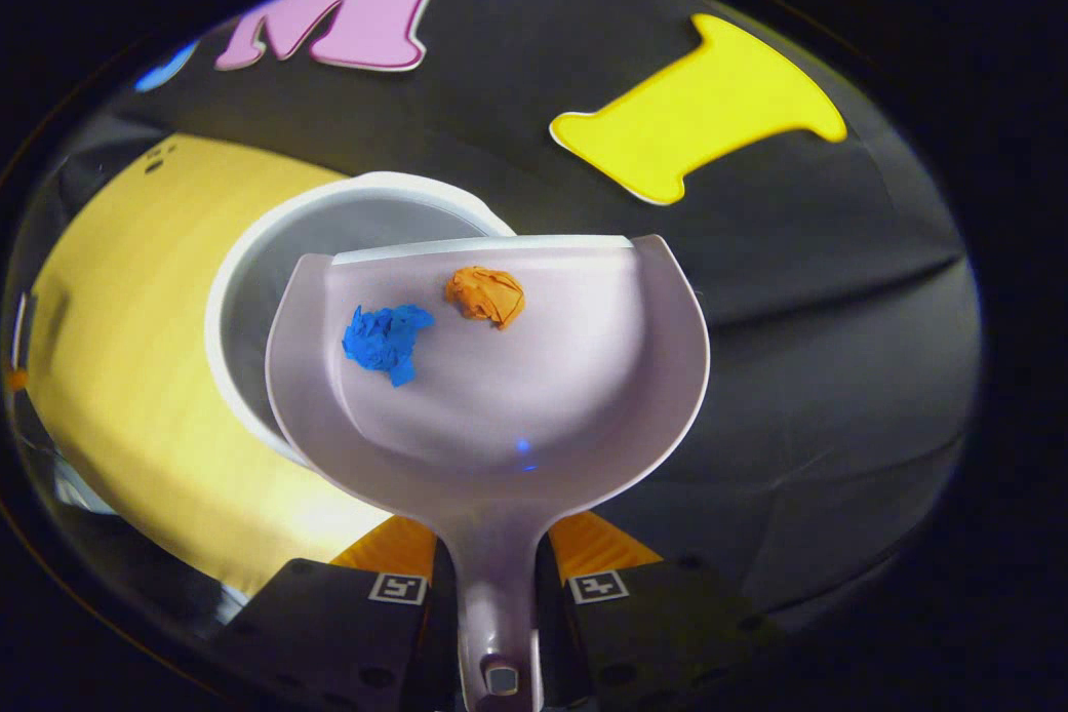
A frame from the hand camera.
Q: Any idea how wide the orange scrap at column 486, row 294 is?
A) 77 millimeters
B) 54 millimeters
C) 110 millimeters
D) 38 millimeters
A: D) 38 millimeters
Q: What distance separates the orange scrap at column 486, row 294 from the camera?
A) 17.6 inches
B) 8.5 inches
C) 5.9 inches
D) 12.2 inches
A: C) 5.9 inches
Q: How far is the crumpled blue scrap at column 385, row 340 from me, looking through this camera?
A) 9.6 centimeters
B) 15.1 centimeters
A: B) 15.1 centimeters
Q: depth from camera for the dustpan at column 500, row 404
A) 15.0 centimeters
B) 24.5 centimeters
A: A) 15.0 centimeters
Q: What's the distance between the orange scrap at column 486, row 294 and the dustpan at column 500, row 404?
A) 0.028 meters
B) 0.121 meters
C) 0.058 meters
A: C) 0.058 meters
